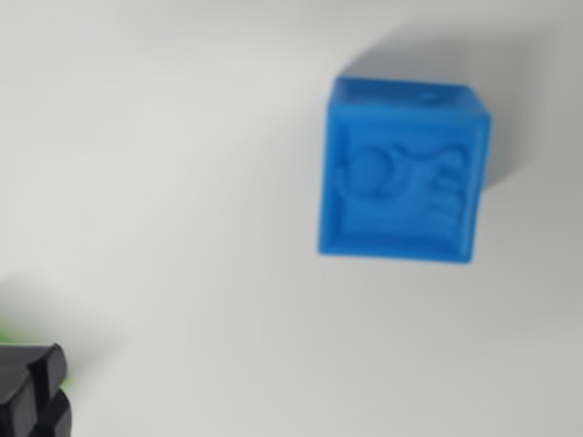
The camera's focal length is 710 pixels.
To grasp the small blue plastic cube, the gripper must open about 2.0 inches.
